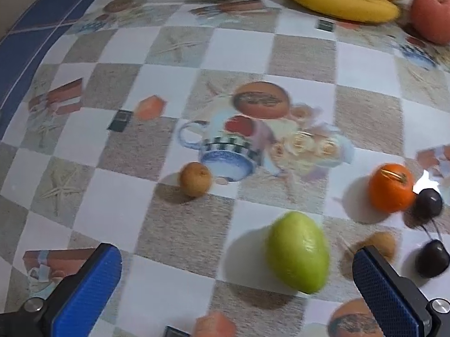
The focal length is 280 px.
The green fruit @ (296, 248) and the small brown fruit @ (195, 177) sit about 0.085 m from each other.
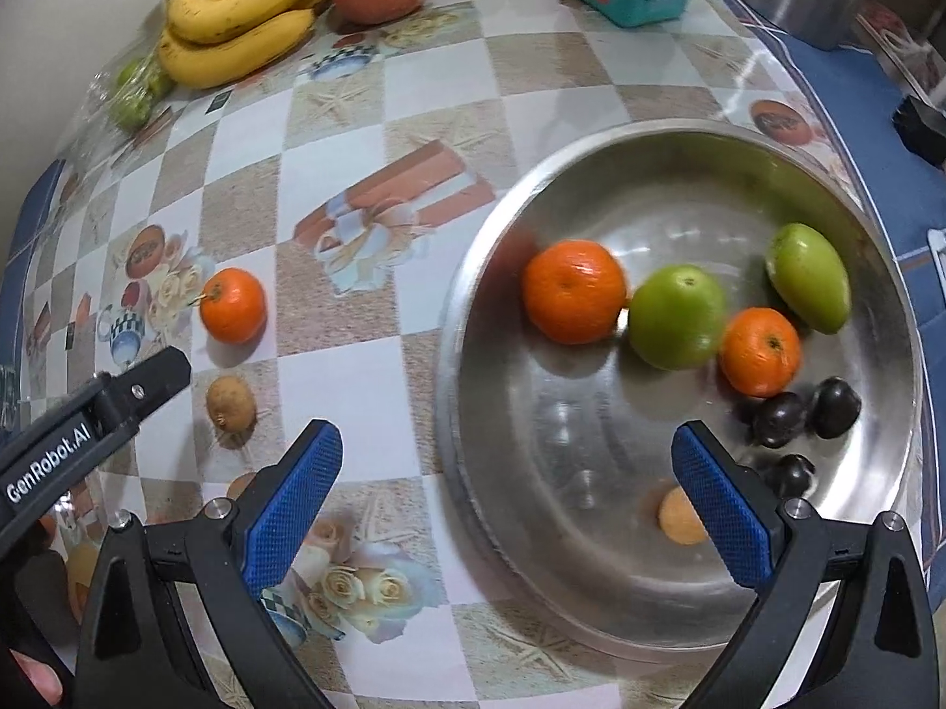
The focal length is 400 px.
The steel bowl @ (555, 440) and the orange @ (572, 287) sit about 0.061 m from each other.
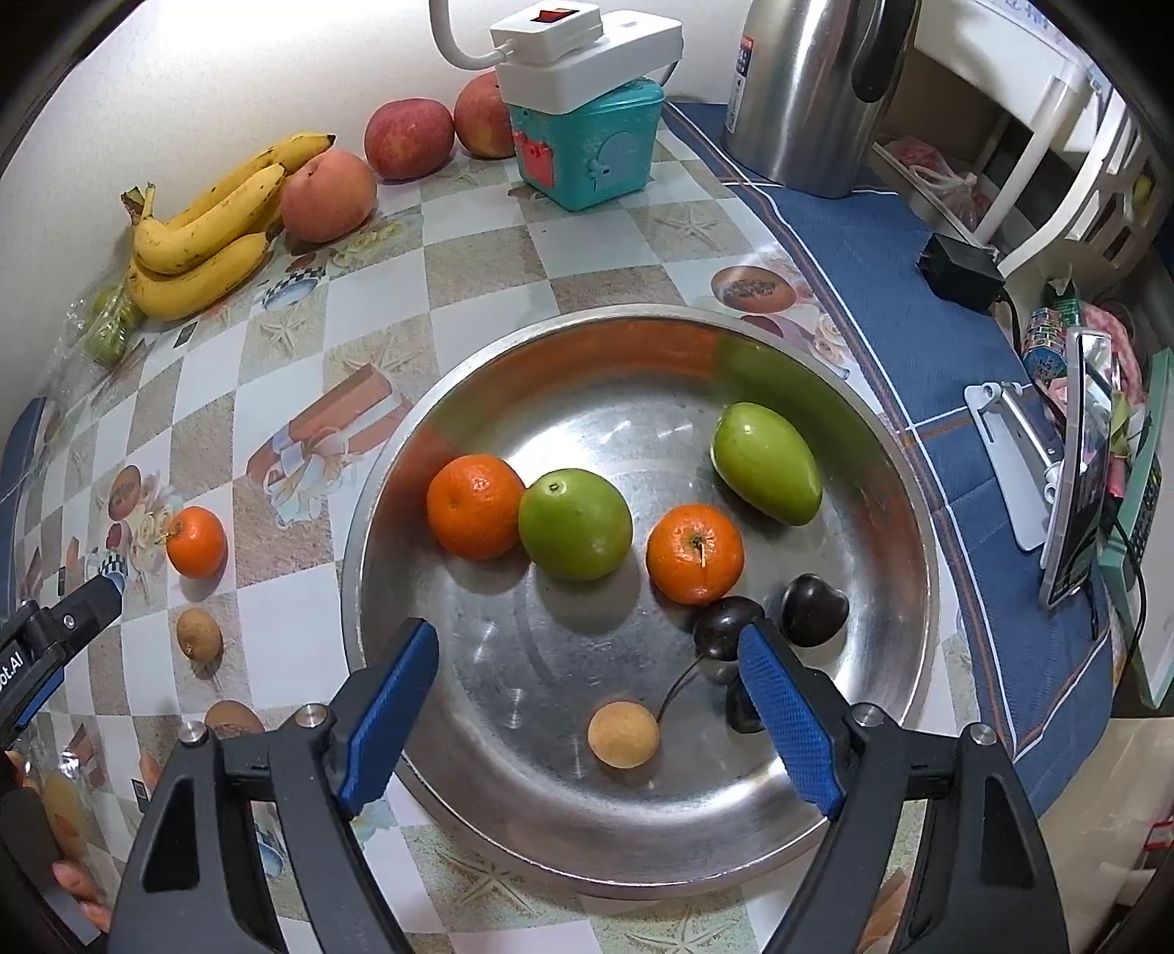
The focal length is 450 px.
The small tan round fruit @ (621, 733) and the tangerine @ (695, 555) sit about 0.066 m from each other.
